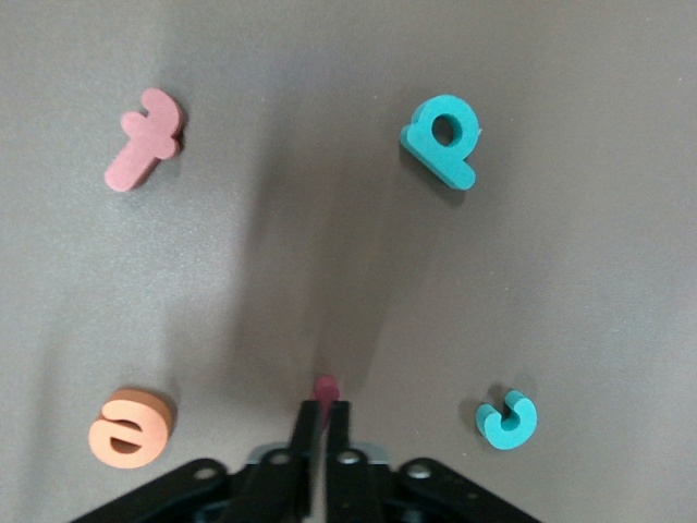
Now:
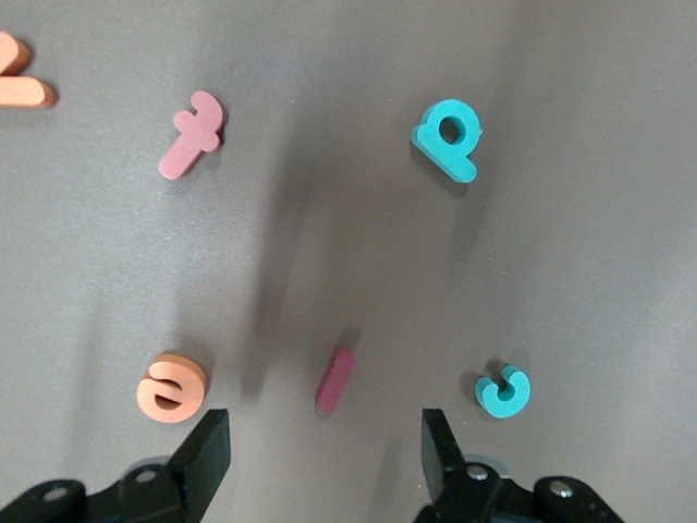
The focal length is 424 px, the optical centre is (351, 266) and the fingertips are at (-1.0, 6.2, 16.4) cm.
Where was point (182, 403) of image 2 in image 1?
[142, 446]
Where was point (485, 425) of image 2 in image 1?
[487, 457]
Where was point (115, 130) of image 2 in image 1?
[54, 135]
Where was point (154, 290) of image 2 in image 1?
[107, 318]
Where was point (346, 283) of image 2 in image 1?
[330, 305]
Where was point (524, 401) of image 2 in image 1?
[530, 430]
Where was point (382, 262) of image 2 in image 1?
[371, 279]
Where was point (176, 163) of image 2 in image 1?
[127, 173]
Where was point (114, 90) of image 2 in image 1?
[51, 89]
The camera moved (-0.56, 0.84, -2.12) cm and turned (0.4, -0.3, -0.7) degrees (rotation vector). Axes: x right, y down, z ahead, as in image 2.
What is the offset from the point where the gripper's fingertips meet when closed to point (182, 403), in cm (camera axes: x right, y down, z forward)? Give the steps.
Match in image 1: (142, 446)
Lens distortion: small
Without the rotation = (142, 446) rotated by (-0.4, 0.3, 0.7) degrees = (142, 446)
Parallax in y = 446 - 403 = 43 px
Pixels from centre = 446 - 266 = 180 px
Depth = (focal length * move down - pixels from centre * move ahead) / parallax = (424 * 0.84 - 180 * (-2.12)) / 43 = (356.16 - (-381.6)) / 43 = 737.76 / 43 = 17.2 cm
Right of the camera = (x - centre x) * depth / focal length = (182 - 351) * 17.2 / 424 = -6.9 cm
Down from the camera = (y - centre y) * depth / focal length = (403 - 266) * 17.2 / 424 = 5.6 cm
Offset = (right, down, depth) - fingertips = (-6.9, 5.6, 17.2) - (-1.0, 6.2, 16.4) = (-5.9, -0.6, 0.8) cm
If I closed now, would that point be between the fingertips? no
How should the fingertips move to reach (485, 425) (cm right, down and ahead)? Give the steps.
Match in image 1: (487, 457)
Lens distortion: small
Without the rotation = (487, 457) rotated by (-0.4, 0.3, 0.7) degrees = (488, 463)
Parallax in y = 463 - 425 = 38 px
Pixels from centre = 463 - 266 = 197 px
Depth = (focal length * move down - pixels from centre * move ahead) / parallax = (424 * 0.84 - 197 * (-2.12)) / 38 = (356.16 - (-417.64)) / 38 = 773.8 / 38 = 20.4 cm
Right of the camera = (x - centre x) * depth / focal length = (485 - 351) * 20.4 / 424 = 6.4 cm
Down from the camera = (y - centre y) * depth / focal length = (425 - 266) * 20.4 / 424 = 7.6 cm
Offset = (right, down, depth) - fingertips = (6.4, 7.6, 20.4) - (-1.0, 6.2, 16.4) = (7.4, 1.4, 4.0) cm
If I closed now, would that point be between the fingertips? no
